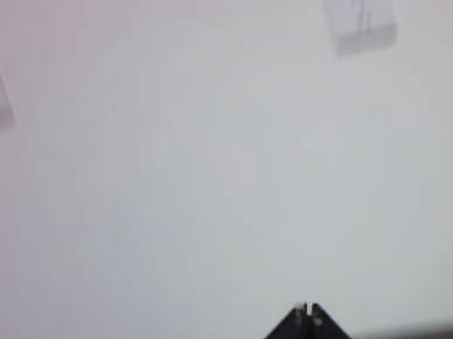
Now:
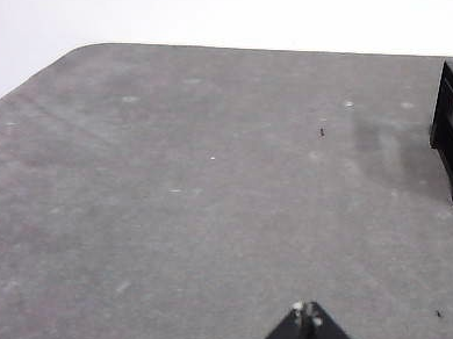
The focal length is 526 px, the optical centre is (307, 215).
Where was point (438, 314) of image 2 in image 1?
out of view
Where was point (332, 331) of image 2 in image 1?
on the gripper
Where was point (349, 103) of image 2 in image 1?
out of view
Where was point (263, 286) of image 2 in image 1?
out of view
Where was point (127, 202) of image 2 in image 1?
out of view
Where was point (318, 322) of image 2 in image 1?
on the gripper
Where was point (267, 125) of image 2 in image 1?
out of view
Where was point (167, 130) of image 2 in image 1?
out of view
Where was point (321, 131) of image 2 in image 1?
out of view
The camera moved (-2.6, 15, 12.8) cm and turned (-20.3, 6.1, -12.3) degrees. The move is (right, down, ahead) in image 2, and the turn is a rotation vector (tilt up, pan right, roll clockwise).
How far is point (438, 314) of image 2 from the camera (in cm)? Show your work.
Same point in image 1: out of view, so can't triangulate
Depth ≈ 30.3 cm
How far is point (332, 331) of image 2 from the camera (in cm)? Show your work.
Same point in image 1: it moves with the camera, so can't triangulate
Depth ≈ 11.5 cm
